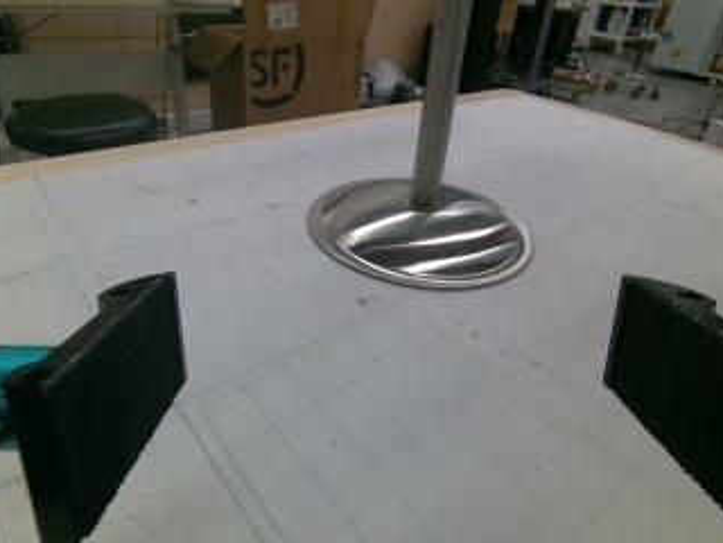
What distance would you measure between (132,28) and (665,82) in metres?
3.932

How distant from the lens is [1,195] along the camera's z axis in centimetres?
32.8

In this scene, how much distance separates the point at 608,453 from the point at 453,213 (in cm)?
18.8

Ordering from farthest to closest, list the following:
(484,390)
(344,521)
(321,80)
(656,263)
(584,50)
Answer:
(584,50)
(321,80)
(656,263)
(484,390)
(344,521)

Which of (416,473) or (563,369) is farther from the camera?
(563,369)

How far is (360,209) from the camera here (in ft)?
1.114

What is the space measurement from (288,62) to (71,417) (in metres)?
1.755

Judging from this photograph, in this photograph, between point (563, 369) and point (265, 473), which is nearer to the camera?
point (265, 473)

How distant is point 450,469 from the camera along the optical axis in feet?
0.596

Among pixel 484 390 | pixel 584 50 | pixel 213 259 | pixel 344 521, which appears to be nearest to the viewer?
pixel 344 521

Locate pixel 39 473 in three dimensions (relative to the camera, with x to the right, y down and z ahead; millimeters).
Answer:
(-39, 25, 58)

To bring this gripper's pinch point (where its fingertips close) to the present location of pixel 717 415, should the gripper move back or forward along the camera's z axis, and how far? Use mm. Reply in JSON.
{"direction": "back", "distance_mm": 39}

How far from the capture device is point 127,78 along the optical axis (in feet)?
5.660

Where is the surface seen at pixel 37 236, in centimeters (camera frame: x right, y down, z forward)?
(-19.6, -2.1, 28.8)

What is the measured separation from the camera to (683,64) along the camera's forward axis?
390.3 cm

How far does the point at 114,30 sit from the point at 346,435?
241.9cm

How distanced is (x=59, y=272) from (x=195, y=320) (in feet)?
0.290

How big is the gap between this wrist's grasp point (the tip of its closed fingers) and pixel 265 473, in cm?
9.6

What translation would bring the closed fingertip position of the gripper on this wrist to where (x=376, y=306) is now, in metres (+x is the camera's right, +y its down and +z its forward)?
(0.002, 0.011, 0.148)

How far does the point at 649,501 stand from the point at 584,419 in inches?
1.47

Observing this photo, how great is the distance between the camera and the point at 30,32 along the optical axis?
177.1cm

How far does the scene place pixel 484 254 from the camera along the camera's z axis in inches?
12.15

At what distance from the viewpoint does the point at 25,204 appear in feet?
1.054

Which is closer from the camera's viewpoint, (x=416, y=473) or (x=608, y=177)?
(x=416, y=473)

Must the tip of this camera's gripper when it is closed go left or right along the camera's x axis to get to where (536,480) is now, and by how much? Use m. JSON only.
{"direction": "right", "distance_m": 0.058}

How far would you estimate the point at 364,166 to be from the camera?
0.437m

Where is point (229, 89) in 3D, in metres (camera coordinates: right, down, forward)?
(-0.459, -0.631, 1.684)
